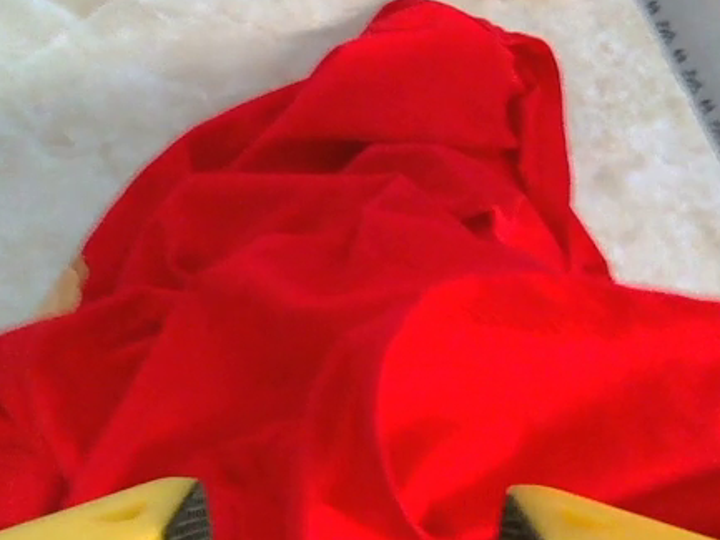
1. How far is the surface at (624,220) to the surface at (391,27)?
24.0 centimeters
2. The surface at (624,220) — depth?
50.5 centimeters
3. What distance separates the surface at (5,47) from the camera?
31.4 centimeters
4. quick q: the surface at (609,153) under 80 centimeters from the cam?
yes
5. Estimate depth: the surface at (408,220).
28.3 centimeters
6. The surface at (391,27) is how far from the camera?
39.4 centimeters
